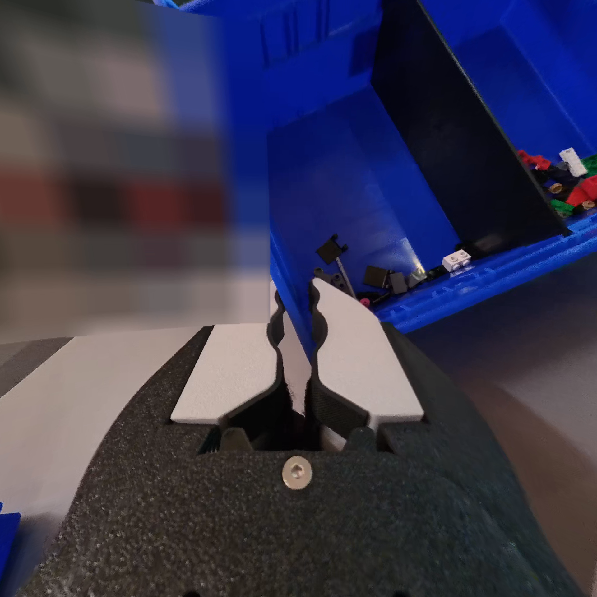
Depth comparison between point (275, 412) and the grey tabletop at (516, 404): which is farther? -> grey tabletop at (516, 404)
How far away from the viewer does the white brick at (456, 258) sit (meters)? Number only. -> 0.184
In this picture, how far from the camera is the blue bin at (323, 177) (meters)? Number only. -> 0.224
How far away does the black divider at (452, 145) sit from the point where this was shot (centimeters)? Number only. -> 16.9
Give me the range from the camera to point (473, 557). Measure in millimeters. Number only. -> 39
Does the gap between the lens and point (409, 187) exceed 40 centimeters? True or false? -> false
